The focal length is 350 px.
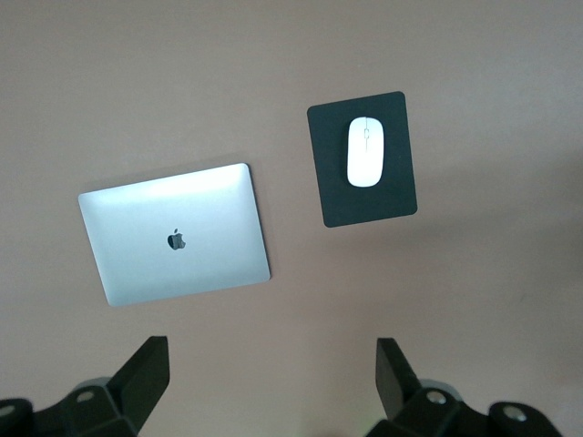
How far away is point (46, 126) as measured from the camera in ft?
1.96

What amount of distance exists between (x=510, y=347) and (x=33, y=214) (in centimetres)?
90.7

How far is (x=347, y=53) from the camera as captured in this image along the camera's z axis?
574mm

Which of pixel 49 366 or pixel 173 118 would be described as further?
pixel 49 366

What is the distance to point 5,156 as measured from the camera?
1.987 ft

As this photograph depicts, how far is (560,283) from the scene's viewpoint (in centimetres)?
63.5

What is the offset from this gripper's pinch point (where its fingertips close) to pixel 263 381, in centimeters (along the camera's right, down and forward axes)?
(-4.8, 24.1, 50.8)

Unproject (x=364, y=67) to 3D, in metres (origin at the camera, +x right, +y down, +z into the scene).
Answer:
(0.116, -0.254, 0.577)

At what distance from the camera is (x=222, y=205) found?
2.001 ft

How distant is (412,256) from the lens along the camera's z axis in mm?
630

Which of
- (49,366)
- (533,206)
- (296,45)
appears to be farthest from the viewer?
(49,366)

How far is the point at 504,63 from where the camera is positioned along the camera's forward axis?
57.4cm

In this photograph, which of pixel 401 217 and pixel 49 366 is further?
pixel 49 366

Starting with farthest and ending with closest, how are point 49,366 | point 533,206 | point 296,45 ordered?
point 49,366 → point 533,206 → point 296,45

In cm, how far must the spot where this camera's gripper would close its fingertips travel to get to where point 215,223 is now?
47.3

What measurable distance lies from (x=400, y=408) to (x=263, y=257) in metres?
0.52

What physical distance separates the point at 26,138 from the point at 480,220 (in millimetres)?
800

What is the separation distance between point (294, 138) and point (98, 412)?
536mm

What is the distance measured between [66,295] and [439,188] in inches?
27.63

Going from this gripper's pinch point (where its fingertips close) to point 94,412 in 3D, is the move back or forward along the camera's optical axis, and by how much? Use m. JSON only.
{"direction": "back", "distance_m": 0.061}

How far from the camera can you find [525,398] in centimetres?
67.5

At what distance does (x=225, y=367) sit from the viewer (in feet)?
2.19

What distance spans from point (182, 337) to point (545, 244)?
68.0cm

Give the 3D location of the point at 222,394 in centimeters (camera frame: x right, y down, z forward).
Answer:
(-13.8, 33.3, 67.8)

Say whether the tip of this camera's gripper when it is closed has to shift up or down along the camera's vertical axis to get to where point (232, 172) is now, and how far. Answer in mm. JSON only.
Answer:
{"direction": "up", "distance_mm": 147}

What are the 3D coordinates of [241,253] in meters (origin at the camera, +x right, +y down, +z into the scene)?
(-0.093, 0.055, 0.625)

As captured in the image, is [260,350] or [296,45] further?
[260,350]
